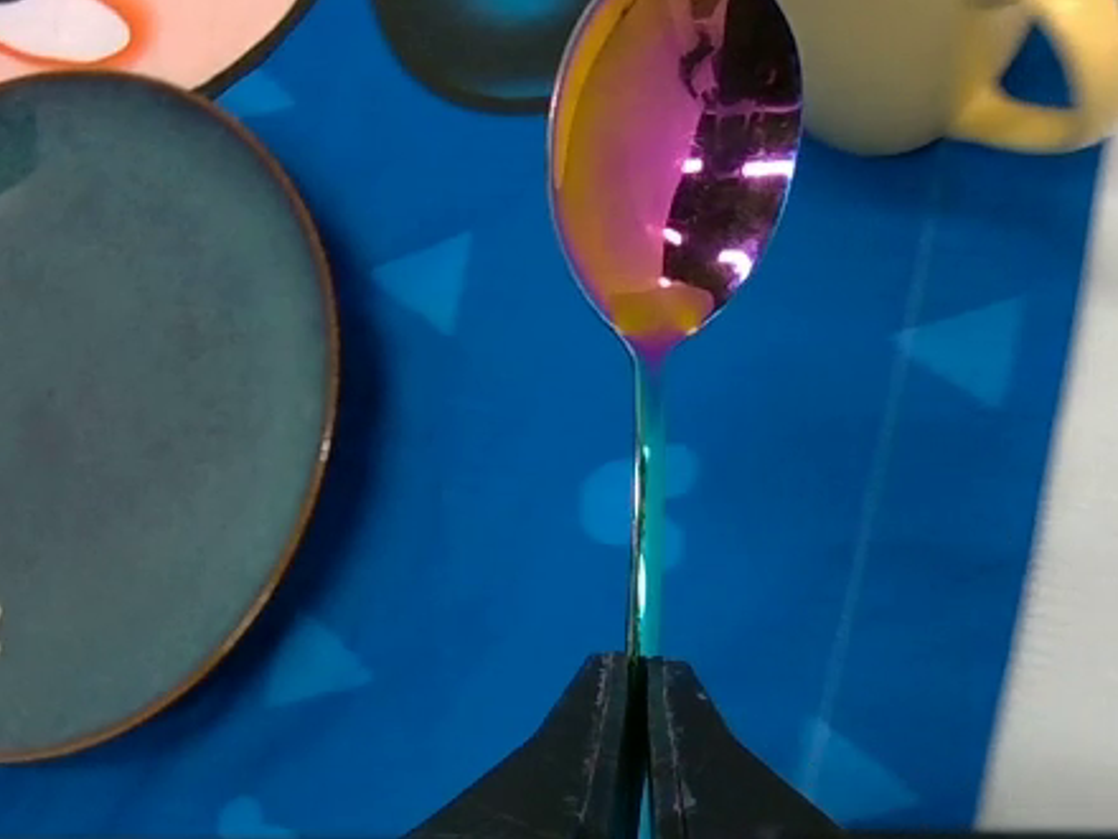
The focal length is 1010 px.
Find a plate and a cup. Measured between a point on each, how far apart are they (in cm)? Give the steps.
Plate: pixel (62, 418), depth ≈ 32.0 cm
Cup: pixel (928, 39), depth ≈ 21.4 cm
Gap in the image plane ≈ 25.7 cm
Depth gap = 32.0 - 21.4 = 10.6 cm
Straight-line distance = sqrt(gap in the image plane^2 + depth gap^2) = sqrt(25.7^2 + 10.6^2) = 27.8 cm
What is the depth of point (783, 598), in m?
0.27
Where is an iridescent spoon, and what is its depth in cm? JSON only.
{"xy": [672, 151], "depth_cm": 13.2}
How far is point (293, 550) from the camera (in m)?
0.27
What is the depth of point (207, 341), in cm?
30.9
